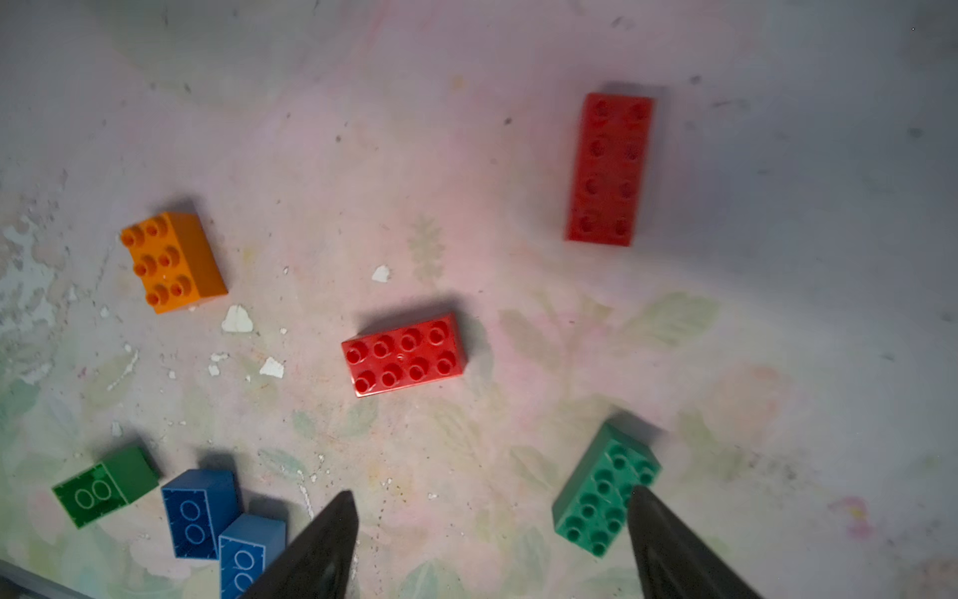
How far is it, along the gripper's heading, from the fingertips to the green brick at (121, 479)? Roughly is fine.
86 mm
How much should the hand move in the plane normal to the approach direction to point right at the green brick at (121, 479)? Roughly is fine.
238 mm left / 101 mm down
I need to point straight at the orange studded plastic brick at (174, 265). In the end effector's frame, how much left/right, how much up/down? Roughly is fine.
178 mm left / 24 mm up
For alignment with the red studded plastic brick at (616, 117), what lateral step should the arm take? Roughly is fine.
61 mm right
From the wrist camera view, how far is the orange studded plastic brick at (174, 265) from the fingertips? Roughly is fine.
215 mm
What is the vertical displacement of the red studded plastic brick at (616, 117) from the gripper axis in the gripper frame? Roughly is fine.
93 mm up
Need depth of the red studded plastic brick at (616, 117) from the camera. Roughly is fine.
158 mm
